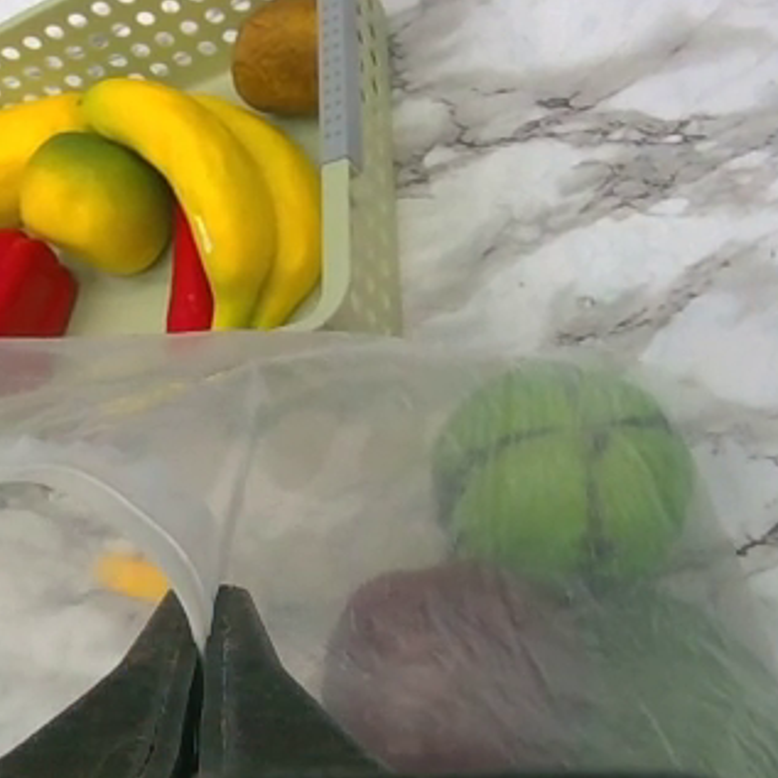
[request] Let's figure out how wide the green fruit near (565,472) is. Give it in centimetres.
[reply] about 8.9 cm
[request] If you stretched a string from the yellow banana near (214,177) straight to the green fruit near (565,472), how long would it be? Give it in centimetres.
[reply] about 18.7 cm
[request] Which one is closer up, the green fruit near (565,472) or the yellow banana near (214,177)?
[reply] the green fruit
